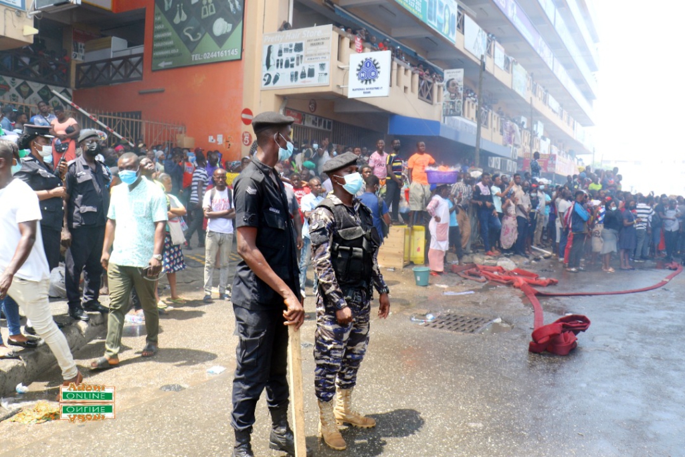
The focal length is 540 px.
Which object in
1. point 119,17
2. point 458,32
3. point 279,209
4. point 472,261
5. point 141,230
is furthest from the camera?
point 458,32

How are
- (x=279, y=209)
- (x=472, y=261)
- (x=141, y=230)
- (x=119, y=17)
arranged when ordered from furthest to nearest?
(x=119, y=17) → (x=472, y=261) → (x=141, y=230) → (x=279, y=209)

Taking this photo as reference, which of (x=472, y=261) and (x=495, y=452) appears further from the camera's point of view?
(x=472, y=261)

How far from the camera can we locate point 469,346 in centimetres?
620

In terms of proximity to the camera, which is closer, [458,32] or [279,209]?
[279,209]

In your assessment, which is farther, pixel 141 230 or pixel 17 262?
pixel 141 230

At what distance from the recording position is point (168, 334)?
6.29 metres

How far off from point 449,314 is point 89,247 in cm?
491

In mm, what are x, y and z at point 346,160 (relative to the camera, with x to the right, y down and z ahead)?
(26, -475, 3785)

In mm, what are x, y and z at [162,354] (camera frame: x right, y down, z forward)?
(-1850, 1298, 5578)

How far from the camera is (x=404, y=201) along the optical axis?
12992mm

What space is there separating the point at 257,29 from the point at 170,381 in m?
11.8

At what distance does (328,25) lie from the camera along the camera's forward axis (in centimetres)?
1395

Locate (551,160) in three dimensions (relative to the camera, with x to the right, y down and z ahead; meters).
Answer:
(13.58, -4.39, 35.31)

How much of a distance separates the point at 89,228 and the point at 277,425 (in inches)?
143

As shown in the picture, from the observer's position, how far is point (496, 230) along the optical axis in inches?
573

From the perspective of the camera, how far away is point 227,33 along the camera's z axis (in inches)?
594

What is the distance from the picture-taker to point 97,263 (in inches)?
242

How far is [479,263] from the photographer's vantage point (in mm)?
13359

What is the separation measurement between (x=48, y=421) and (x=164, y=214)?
2.05 meters

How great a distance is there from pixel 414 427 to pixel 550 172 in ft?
117

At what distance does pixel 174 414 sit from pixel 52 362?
1.81 metres

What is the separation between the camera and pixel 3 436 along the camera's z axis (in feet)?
12.4
